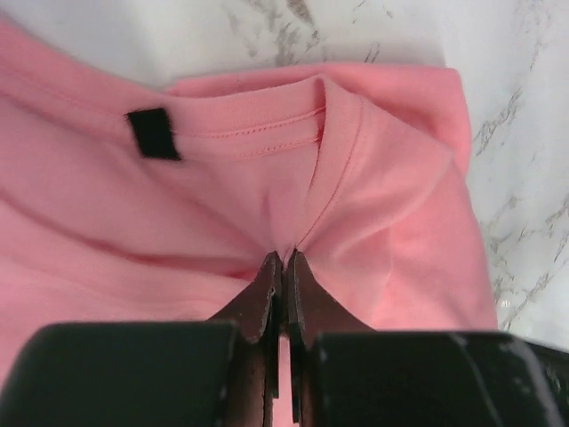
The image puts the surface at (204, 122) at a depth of 0.134 m.
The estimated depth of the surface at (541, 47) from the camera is 0.181 m.
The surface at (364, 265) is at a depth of 0.163 m.
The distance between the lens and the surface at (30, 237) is 0.128 m.
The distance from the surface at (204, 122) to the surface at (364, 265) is 0.094 m.
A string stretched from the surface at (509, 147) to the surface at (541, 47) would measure 0.052 m.
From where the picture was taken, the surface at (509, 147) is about 0.198 m away.
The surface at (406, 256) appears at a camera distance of 0.174 m.
